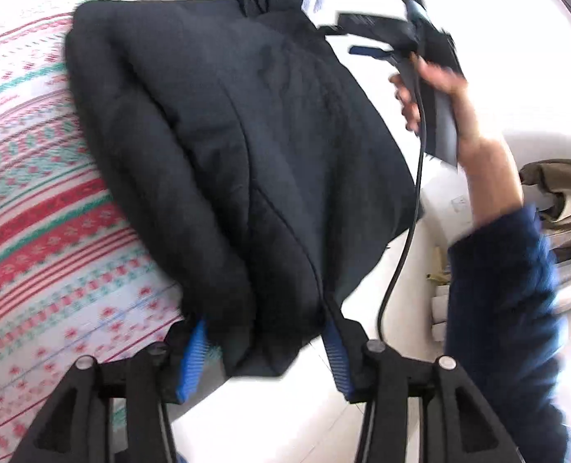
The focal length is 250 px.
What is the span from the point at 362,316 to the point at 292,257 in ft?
2.87

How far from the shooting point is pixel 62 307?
105mm

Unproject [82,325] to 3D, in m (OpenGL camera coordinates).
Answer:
(-0.122, -0.057, -0.109)

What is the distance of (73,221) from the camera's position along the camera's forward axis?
0.12 m

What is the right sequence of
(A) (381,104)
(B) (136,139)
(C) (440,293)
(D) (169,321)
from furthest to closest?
(C) (440,293) > (A) (381,104) > (D) (169,321) > (B) (136,139)

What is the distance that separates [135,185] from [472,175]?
291 mm

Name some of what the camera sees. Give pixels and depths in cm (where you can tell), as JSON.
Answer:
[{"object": "folded black padded jacket", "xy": [226, 150], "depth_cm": 11.7}, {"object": "bed", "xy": [16, 208]}]

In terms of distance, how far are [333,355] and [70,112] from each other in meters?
0.25

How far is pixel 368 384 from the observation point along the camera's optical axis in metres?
0.06

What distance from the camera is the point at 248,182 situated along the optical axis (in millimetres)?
117

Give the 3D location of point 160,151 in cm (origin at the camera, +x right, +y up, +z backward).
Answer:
(-6.0, 3.9, -10.8)

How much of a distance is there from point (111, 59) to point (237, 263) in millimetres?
147

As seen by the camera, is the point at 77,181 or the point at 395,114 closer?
the point at 77,181

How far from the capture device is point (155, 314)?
0.14 m

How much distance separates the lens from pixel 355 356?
2.94 inches

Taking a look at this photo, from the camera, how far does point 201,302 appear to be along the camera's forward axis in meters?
0.12

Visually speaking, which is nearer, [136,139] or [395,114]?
[136,139]

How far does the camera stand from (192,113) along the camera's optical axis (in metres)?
0.11
